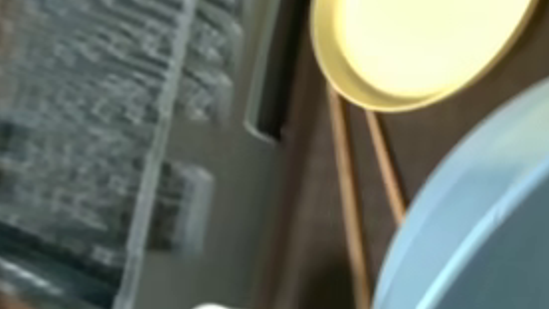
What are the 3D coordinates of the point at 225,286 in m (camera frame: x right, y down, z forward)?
(-0.034, 0.096, 0.482)

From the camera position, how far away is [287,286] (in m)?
0.47

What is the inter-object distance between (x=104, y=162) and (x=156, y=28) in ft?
0.47

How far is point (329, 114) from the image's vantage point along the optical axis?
0.47m

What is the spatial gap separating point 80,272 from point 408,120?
0.39 metres

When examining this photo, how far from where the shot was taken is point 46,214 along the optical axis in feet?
2.41

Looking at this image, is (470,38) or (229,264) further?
(229,264)

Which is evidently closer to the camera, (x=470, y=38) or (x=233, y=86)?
(x=470, y=38)

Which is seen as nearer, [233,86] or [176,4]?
[233,86]

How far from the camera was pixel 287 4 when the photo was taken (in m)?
0.51

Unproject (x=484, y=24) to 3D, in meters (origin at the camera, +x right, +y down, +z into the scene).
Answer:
(0.128, -0.079, 0.380)

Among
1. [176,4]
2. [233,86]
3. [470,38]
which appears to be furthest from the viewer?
[176,4]

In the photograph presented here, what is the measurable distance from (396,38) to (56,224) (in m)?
0.45

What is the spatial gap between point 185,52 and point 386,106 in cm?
14.6

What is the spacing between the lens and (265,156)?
1.628 ft

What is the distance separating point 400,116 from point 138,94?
0.31m

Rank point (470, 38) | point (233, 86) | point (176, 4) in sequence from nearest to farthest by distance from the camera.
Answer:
point (470, 38)
point (233, 86)
point (176, 4)

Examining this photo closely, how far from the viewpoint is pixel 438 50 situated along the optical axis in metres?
0.40

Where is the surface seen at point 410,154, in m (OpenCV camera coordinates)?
(0.088, 0.000, 0.407)

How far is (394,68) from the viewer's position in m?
0.43

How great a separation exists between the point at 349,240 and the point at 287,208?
68mm

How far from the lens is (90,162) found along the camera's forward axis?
2.271 ft

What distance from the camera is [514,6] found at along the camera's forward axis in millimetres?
364
